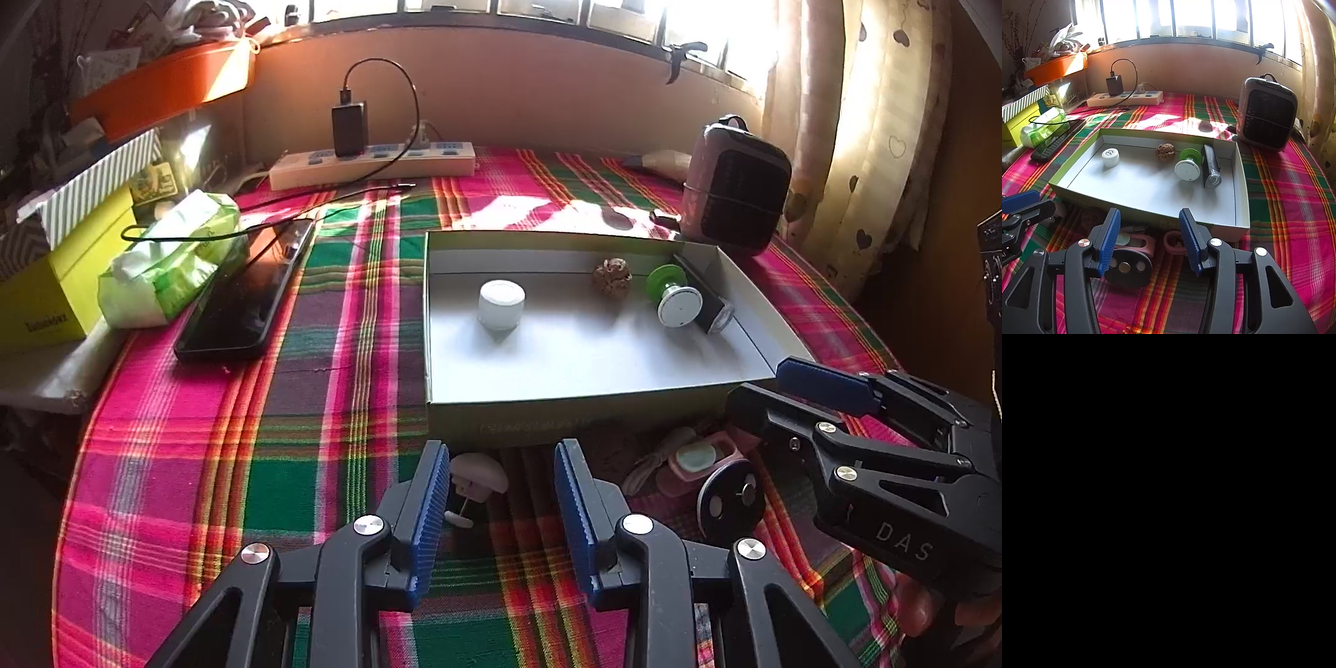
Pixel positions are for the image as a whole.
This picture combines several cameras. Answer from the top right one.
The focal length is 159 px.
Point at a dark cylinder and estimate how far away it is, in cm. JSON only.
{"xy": [1211, 169], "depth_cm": 18.5}
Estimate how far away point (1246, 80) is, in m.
0.205
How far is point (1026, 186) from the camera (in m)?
0.234
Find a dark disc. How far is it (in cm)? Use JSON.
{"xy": [1127, 270], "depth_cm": 11.7}
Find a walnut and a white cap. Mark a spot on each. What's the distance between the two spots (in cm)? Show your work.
Walnut: at (1165, 152), depth ~ 22.7 cm
White cap: at (1110, 158), depth ~ 23.3 cm
Gap in the image plane ~ 8.2 cm
Depth gap = 23.3 - 22.7 = 0.6 cm
Straight-line distance = sqrt(gap in the image plane**2 + depth gap**2) = sqrt(8.2**2 + 0.6**2) = 8.2 cm
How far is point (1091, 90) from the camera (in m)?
0.614
